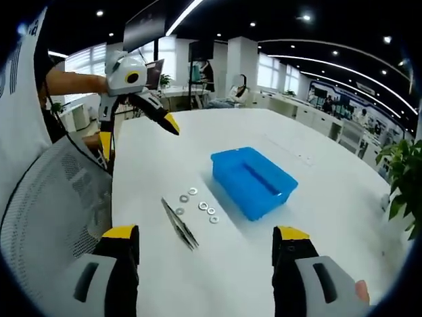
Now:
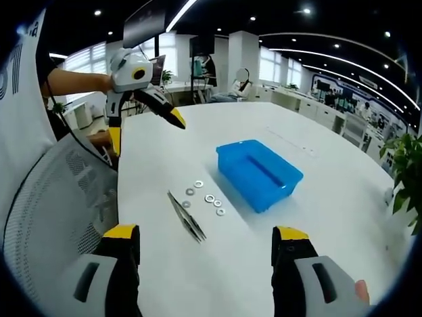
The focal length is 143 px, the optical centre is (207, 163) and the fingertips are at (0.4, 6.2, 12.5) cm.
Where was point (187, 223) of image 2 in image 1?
[180, 230]
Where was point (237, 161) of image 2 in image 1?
[232, 168]
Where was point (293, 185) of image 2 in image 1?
[288, 193]
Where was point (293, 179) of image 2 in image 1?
[288, 187]
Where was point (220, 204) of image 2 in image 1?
[213, 211]
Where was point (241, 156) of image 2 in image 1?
[236, 163]
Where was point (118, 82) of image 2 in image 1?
[112, 86]
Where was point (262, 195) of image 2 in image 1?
[256, 203]
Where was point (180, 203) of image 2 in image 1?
[173, 210]
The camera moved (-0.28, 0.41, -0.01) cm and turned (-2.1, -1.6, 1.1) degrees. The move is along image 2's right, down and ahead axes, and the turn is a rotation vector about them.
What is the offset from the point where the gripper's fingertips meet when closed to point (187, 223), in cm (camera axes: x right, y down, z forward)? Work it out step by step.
In image 1: (180, 230)
Lens distortion: small
Corrected for the turn = (180, 230) rotated by (2.1, 1.6, -1.1) degrees = (186, 224)
Shift in x = 186 − 187 = -1 px, too small to triangulate
Depth by eye ≈ 22.1 cm
Right of the camera ≈ -3.2 cm
Down from the camera ≈ 9.9 cm
From the fingertips = (right, down, depth) − fingertips = (-3.2, 9.9, 22.1) − (0.4, 6.2, 12.5) = (-3.6, 3.7, 9.6) cm
Would the fingertips close on that exact spot? no
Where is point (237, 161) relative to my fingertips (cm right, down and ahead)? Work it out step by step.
In image 1: (232, 168)
Lens distortion: small
Corrected for the turn = (232, 168) rotated by (2.1, 1.6, -1.1) degrees = (236, 162)
Shift in x = 236 − 237 = -1 px, too small to triangulate
Depth by eye ≈ 36.3 cm
Right of the camera ≈ 7.8 cm
Down from the camera ≈ -0.6 cm
From the fingertips = (right, down, depth) − fingertips = (7.8, -0.6, 36.3) − (0.4, 6.2, 12.5) = (7.4, -6.8, 23.8) cm
Would the fingertips close on that exact spot? no
